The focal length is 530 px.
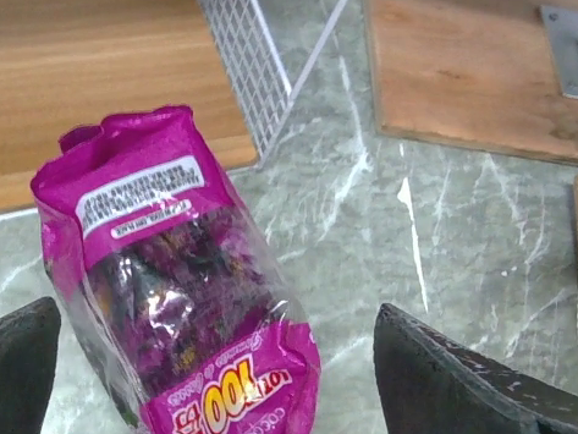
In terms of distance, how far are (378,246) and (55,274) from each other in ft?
0.750

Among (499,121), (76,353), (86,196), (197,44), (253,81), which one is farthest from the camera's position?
(499,121)

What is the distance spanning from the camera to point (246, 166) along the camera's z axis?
14.03 inches

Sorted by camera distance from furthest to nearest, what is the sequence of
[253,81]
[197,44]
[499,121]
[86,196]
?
[499,121] → [197,44] → [253,81] → [86,196]

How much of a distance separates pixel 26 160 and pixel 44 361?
0.211 metres

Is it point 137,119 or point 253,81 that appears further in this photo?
point 253,81

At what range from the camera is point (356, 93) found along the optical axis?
0.423 meters

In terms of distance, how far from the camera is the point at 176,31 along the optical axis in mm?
376

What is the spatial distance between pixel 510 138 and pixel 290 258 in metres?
0.217

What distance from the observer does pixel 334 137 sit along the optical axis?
0.398m

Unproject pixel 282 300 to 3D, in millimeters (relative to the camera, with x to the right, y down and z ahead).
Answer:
(-3, 31, 197)

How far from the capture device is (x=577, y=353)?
388mm

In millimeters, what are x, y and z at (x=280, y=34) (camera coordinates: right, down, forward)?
(-8, -142, 423)

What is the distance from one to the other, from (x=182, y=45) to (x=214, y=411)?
0.277 metres

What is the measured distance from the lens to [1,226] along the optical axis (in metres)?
0.292

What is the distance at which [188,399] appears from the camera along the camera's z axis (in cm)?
16.7

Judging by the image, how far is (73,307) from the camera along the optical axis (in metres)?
0.193

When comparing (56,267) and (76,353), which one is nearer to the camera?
(56,267)

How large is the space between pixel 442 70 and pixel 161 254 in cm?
33.7

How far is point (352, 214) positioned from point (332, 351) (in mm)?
99

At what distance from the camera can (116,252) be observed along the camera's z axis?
17.9 cm

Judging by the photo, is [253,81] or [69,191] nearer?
[69,191]

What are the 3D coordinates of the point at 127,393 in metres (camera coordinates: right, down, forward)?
(-0.057, 0.062, 0.177)
